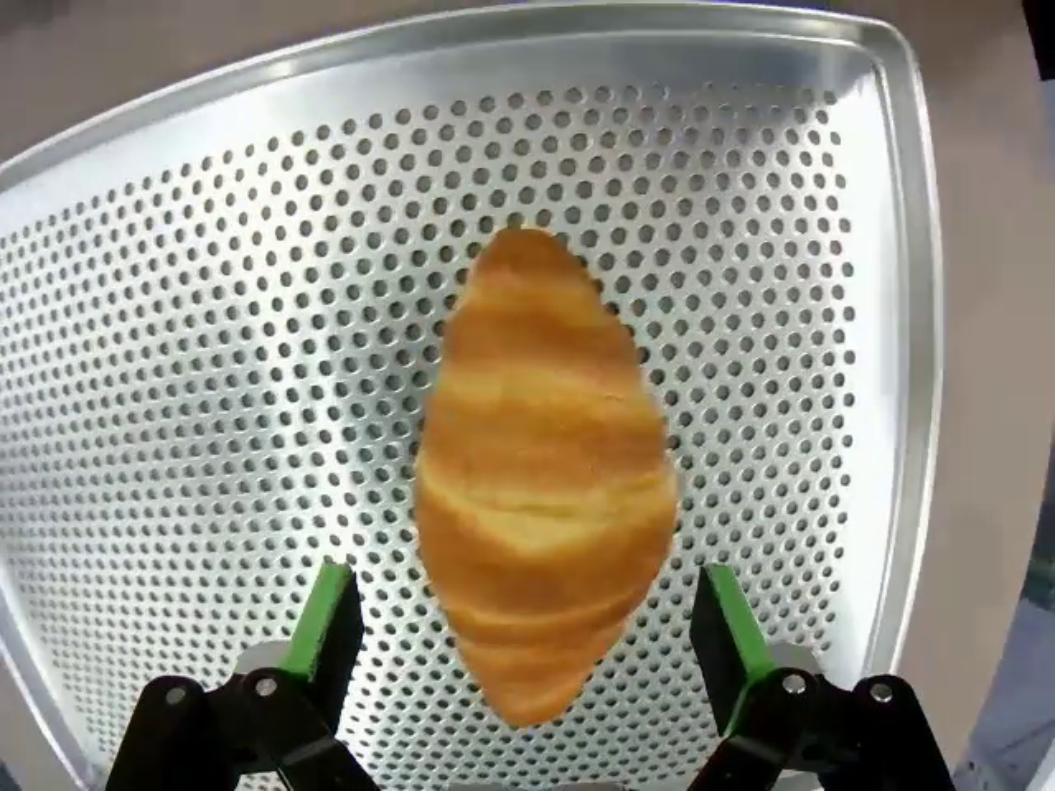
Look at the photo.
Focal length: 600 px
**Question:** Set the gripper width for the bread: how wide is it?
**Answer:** 2.5in.

